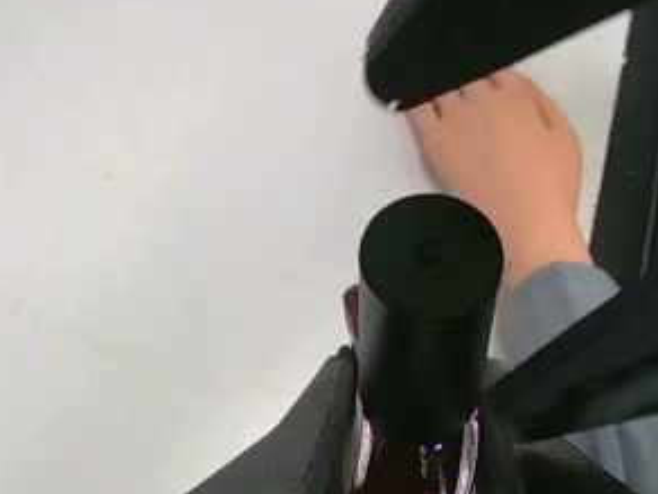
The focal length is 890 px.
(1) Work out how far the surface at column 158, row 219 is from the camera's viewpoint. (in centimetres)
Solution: It's 46.6 cm away.
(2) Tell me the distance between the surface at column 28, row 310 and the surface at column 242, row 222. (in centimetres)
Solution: Looks like 11.2 cm.
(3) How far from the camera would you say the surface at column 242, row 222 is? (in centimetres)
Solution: It's 47.1 cm away.
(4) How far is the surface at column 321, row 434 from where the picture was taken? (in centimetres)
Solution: Estimated at 10.8 cm.
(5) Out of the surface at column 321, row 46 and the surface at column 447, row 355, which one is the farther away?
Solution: The surface at column 321, row 46, I'd say.
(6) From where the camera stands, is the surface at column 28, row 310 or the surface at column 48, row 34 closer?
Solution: I'd say the surface at column 28, row 310.
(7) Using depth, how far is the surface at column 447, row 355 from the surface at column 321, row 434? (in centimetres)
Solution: They're about 2.0 cm apart.
